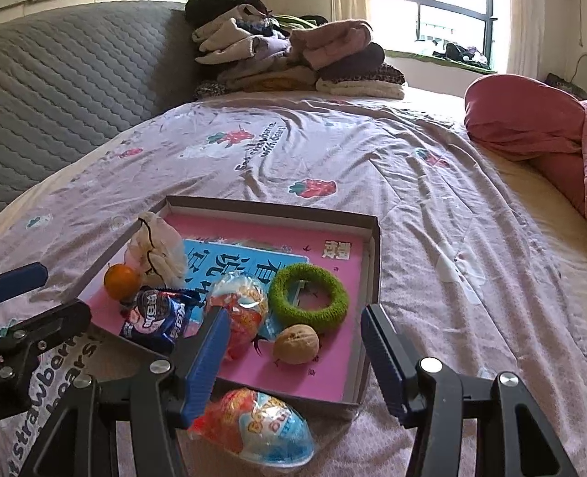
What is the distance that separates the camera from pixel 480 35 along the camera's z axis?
6.826ft

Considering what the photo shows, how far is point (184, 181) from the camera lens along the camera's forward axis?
464mm

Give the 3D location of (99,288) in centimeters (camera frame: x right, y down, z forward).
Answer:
(-23.1, 5.9, 27.2)

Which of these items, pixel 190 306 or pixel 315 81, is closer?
pixel 190 306

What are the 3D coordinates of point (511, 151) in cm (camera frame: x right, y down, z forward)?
(56.1, -22.6, 53.5)

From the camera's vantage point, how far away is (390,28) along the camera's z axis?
2.398 meters

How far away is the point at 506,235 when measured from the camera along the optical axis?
0.315 metres

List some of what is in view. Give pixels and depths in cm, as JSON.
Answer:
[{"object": "egg-shaped snack pack", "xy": [255, 424], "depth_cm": 13.0}]

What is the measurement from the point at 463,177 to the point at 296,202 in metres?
0.325

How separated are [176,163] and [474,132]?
76.9 cm

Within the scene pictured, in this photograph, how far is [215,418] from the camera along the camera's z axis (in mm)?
134

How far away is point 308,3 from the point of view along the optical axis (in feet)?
6.334

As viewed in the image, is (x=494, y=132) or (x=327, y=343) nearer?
(x=327, y=343)

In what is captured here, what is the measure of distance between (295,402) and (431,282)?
7.63 inches

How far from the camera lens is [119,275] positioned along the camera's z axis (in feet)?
0.805

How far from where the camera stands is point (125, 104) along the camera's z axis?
2.760ft

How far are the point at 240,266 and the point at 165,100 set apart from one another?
3.616ft

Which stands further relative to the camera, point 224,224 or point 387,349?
point 224,224
